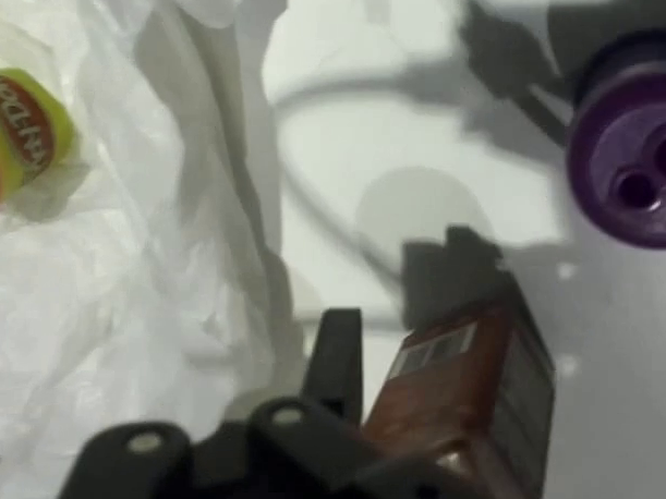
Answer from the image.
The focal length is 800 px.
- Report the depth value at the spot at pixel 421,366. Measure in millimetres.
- 254 millimetres.
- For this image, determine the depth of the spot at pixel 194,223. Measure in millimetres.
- 242 millimetres.
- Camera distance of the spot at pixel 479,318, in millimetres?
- 263 millimetres or so.
